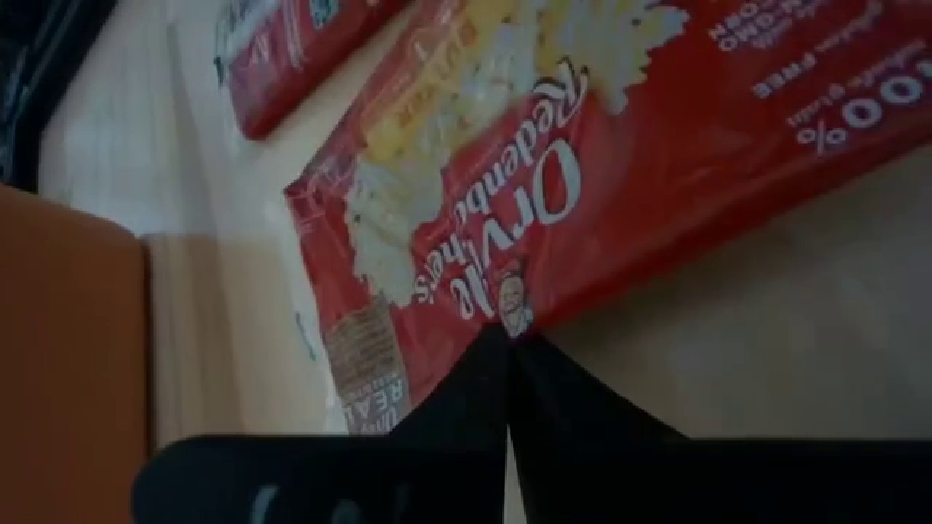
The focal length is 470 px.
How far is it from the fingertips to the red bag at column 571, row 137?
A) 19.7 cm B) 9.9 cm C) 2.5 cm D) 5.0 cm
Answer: D
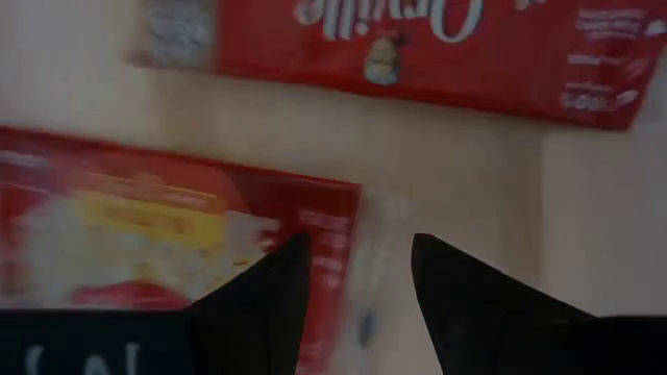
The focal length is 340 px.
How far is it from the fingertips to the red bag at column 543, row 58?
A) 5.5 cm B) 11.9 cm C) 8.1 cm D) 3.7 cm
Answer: C
